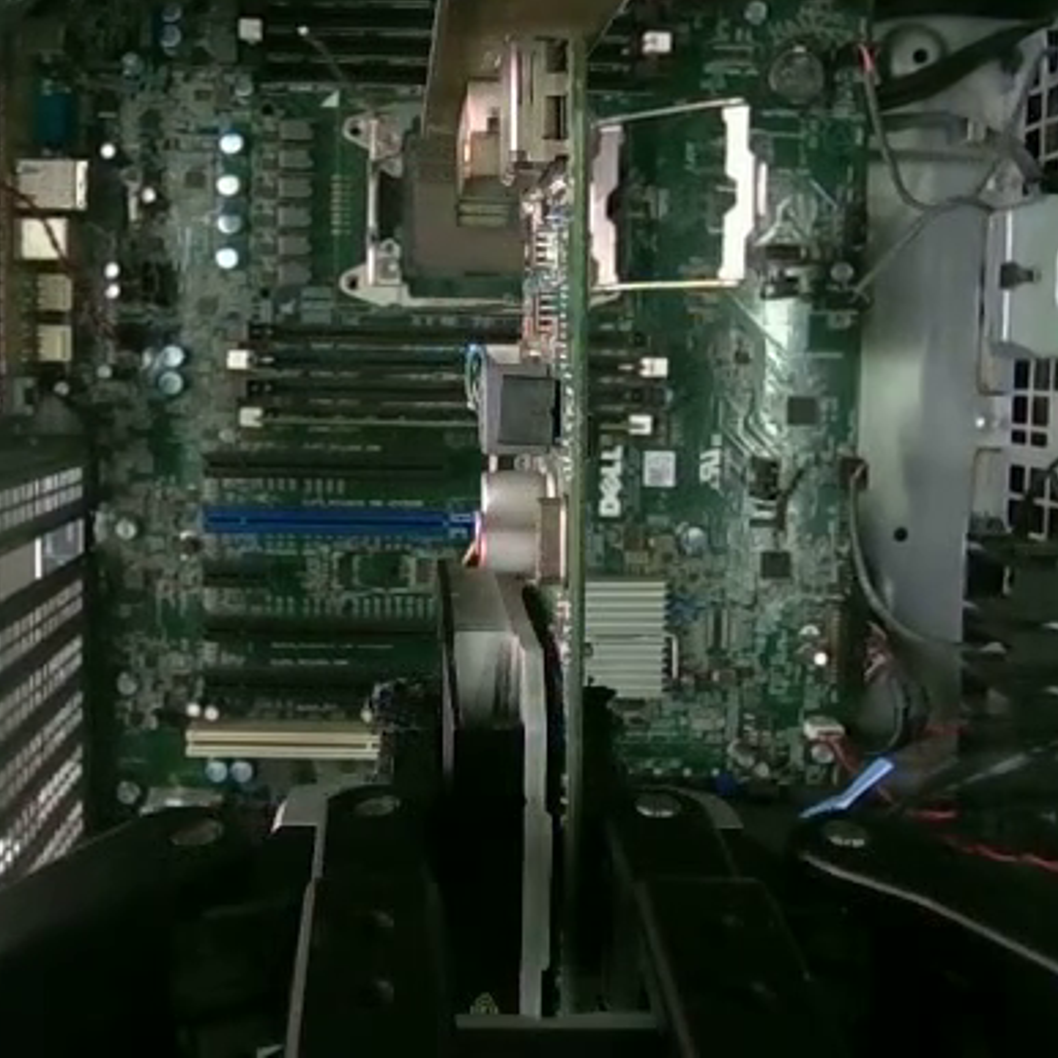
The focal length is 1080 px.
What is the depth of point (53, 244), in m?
0.343
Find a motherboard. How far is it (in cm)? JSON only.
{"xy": [258, 318], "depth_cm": 39.6}
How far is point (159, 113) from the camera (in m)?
0.392
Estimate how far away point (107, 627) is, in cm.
40.2
